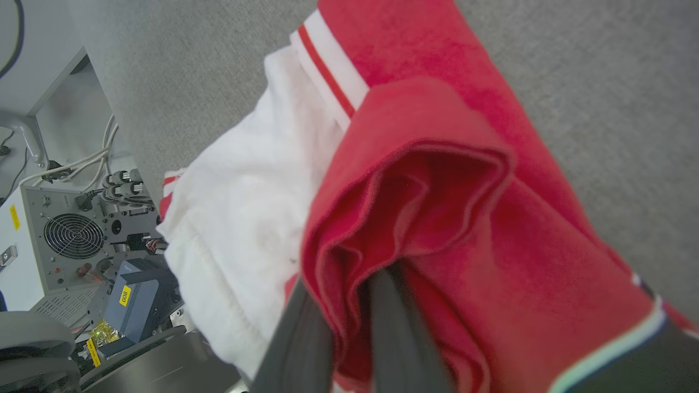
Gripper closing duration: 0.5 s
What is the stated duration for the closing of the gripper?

0.5 seconds

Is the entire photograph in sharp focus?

No, parts of the image are blurred, particularly the dark shapes at the bottom centre.

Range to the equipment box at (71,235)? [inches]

Approx. 23.2 inches.

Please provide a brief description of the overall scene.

A folded and bunched piece of red and white fabric lies on a grey surface, with dark, blurred shapes in front of it at the bottom of the view. At the left, beyond the edge of the surface, there is electronic equipment with a round fan grille, along with several cables.

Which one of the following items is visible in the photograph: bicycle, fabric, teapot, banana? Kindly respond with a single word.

Fabric

